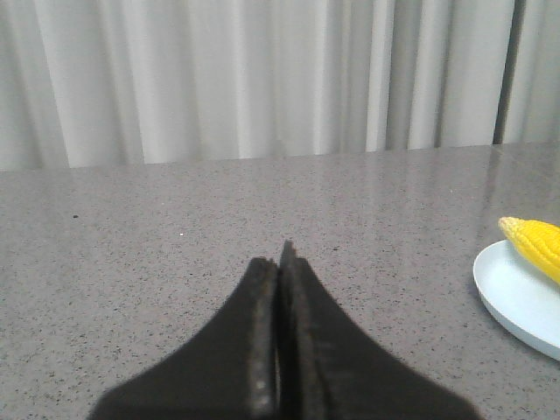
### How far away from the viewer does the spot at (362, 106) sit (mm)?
790 mm

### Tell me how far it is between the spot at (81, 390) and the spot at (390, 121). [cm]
66.4 cm

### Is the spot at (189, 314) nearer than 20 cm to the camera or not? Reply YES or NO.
NO

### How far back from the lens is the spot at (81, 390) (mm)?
317 mm

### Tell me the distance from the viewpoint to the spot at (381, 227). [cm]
52.8 cm

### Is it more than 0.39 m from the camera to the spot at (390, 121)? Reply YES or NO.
YES

